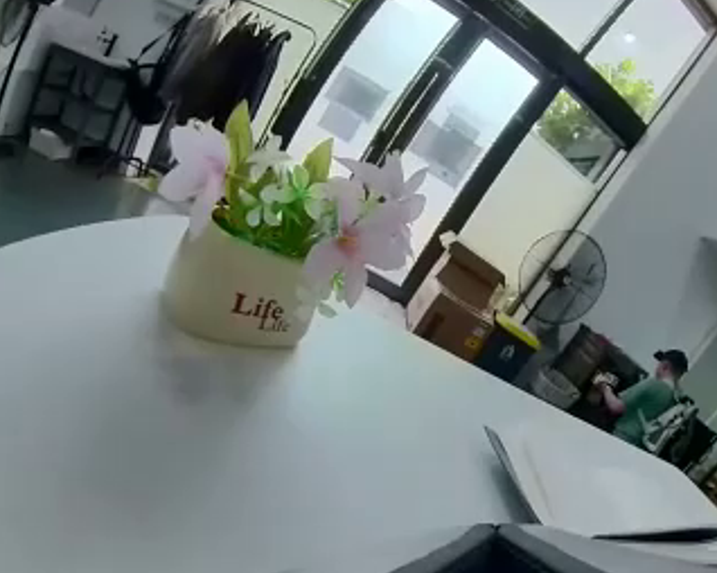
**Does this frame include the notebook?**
yes

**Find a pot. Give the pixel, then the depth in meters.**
(258, 235), 0.267m

